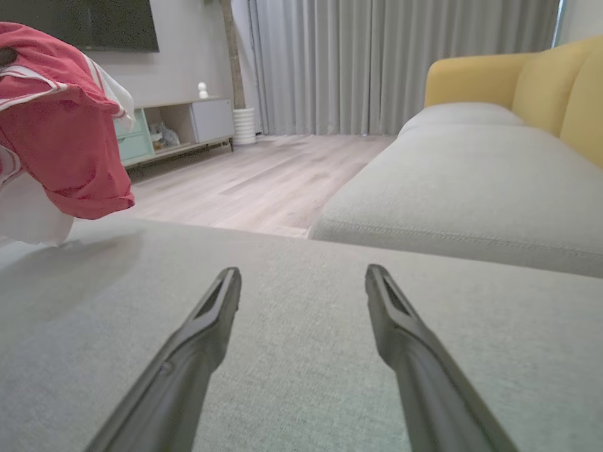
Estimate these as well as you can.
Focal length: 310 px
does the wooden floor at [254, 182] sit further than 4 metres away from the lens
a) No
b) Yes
a
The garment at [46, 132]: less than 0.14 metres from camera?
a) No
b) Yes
a
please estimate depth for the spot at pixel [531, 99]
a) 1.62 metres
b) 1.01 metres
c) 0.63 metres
a
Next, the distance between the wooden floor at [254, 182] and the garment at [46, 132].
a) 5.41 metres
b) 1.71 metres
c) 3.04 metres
b
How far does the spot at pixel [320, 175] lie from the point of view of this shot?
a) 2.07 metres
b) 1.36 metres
a
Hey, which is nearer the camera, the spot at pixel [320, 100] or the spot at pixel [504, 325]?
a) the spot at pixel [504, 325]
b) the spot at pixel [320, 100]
a
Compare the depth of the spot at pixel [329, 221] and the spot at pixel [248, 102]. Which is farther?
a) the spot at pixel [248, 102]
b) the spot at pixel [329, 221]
a
